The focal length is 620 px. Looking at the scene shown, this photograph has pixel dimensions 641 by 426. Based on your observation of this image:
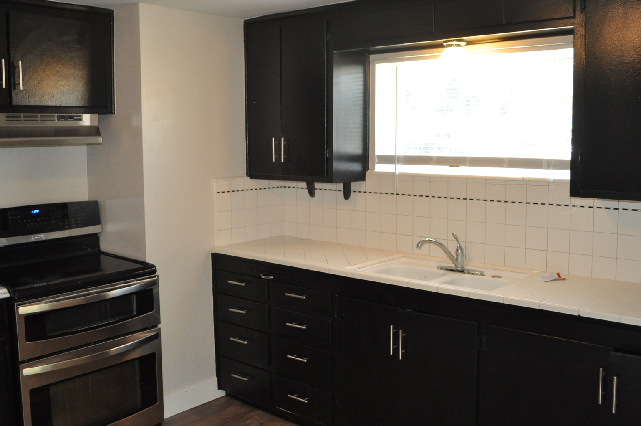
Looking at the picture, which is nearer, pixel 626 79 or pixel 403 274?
pixel 626 79

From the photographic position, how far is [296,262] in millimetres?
3352

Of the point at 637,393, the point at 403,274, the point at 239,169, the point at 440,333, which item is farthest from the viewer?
the point at 239,169

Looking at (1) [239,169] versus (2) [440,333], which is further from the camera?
(1) [239,169]

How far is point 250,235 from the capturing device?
4037mm

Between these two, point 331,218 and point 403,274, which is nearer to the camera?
point 403,274

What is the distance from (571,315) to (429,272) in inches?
38.3

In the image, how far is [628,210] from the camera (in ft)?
9.14

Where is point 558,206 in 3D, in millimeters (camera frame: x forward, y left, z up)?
(2988, -1159, 30)

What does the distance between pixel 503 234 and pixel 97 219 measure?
2347 millimetres

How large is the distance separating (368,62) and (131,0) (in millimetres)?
1363

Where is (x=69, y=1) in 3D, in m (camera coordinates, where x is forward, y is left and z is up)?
(3.26, 1.34, 1.13)

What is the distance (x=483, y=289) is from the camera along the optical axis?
10.1ft

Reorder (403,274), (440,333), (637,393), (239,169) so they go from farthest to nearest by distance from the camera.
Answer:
1. (239,169)
2. (403,274)
3. (440,333)
4. (637,393)

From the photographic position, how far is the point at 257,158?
389 cm

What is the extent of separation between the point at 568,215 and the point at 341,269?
114 cm

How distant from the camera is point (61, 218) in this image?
3.59 meters

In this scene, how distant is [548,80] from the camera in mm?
2961

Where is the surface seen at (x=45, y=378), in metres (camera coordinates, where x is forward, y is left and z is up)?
(3.03, 1.33, -0.80)

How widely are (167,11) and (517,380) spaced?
2623 millimetres

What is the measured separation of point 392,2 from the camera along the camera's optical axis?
122 inches

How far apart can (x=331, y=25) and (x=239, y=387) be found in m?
2.22

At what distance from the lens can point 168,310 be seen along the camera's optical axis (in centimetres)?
360
